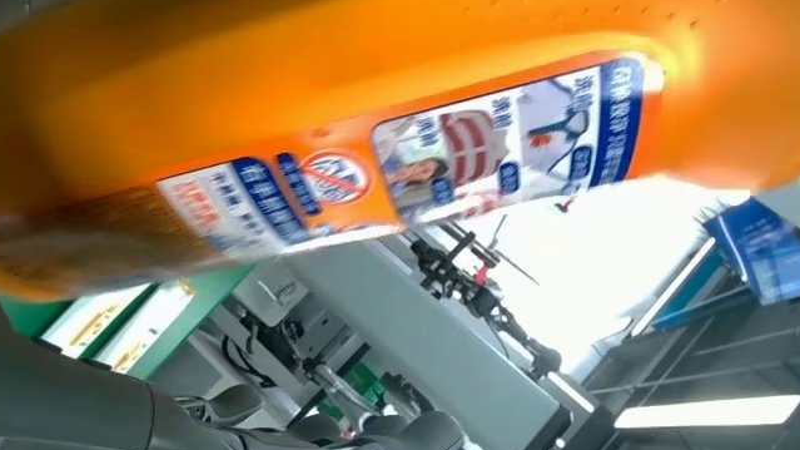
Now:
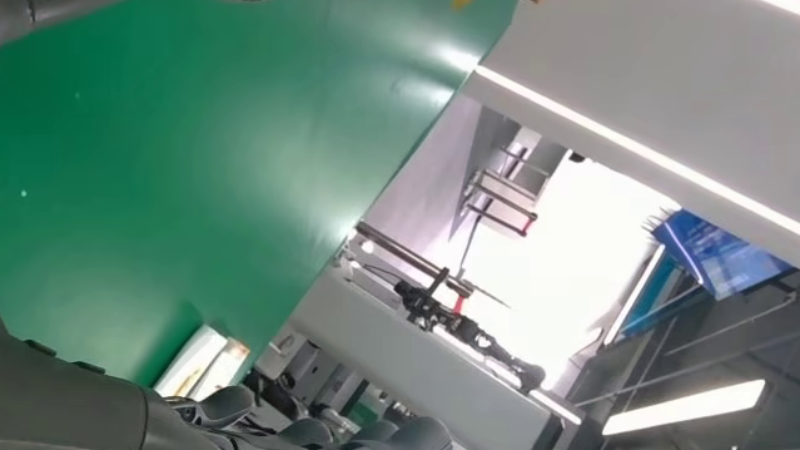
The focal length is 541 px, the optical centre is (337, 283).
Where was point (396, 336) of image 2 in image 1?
[405, 300]
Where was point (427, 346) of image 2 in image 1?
[437, 316]
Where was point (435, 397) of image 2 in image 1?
[435, 371]
